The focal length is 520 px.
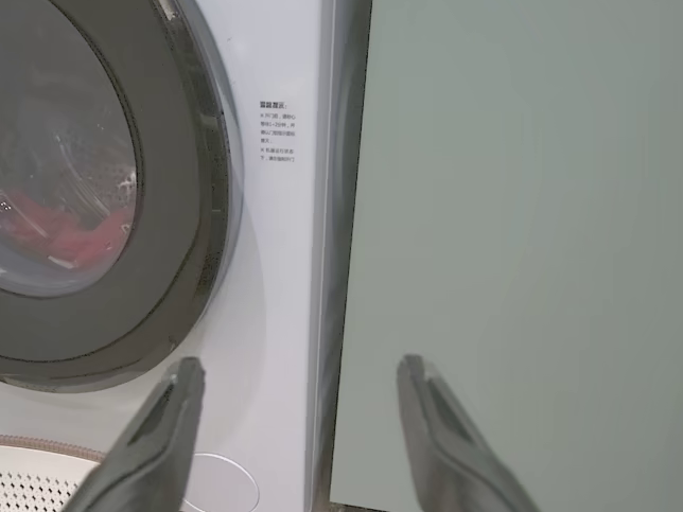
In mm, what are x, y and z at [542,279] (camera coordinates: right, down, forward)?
(180, 23, 485)

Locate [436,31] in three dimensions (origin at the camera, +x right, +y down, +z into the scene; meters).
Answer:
(0.071, -0.169, 0.428)

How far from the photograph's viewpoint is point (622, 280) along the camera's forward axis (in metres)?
0.48

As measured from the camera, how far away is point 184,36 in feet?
1.33

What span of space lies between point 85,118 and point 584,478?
641 millimetres

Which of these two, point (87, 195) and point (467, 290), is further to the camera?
point (87, 195)

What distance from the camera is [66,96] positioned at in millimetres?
501

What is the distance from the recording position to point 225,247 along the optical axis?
476mm

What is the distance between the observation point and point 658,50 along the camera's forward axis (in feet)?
1.36

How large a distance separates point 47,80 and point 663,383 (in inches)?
25.90

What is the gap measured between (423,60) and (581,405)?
0.36m

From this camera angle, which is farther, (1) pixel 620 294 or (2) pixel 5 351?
(2) pixel 5 351

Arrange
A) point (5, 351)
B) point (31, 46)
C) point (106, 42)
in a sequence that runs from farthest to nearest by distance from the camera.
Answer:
point (5, 351) → point (31, 46) → point (106, 42)

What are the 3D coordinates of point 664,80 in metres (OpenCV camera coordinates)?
(0.239, -0.129, 0.422)

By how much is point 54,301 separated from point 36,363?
7.2 cm

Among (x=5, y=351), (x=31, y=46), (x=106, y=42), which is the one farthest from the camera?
(x=5, y=351)

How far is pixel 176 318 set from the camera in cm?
47.4

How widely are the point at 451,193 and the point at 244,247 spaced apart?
0.632 ft

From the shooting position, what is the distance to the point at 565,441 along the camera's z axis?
1.779 feet

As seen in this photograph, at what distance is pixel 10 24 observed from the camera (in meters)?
0.47

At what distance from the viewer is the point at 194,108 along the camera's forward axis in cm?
42.2

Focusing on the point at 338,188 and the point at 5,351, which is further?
the point at 5,351

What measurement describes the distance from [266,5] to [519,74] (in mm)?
201
